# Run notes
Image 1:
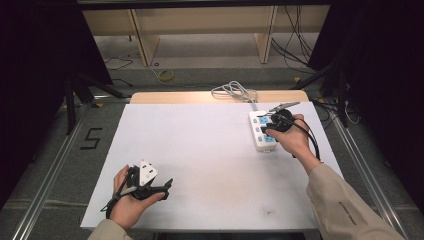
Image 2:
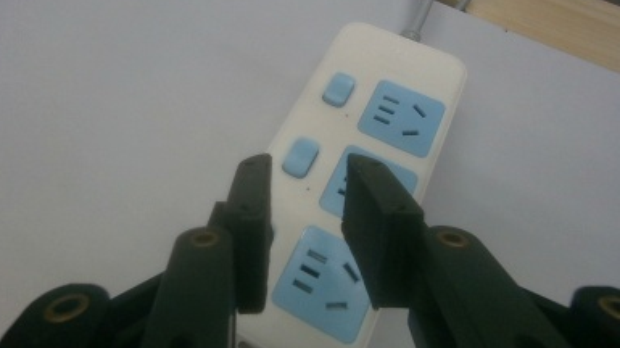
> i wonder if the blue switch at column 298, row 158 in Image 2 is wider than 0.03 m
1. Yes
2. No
2
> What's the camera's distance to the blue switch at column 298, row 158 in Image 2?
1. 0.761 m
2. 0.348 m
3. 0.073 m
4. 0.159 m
4
